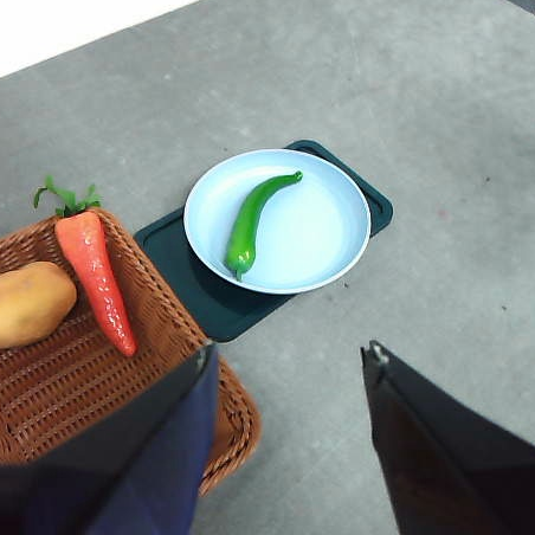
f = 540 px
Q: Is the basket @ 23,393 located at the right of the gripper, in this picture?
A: nope
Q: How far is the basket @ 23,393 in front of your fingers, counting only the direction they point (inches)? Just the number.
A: 10.8
